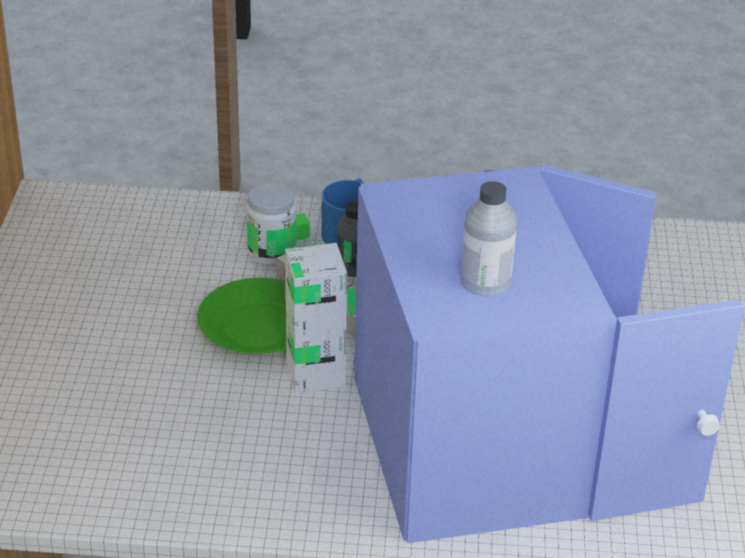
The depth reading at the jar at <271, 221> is 242 centimeters.
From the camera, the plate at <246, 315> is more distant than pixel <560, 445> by 40 centimeters.
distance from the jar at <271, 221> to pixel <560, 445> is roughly 65 centimeters
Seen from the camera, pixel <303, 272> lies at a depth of 213 centimeters.
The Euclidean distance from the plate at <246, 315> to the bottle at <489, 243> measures 62 centimeters.
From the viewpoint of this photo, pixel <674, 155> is 428 centimeters away.
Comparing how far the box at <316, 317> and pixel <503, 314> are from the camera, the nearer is pixel <503, 314>.
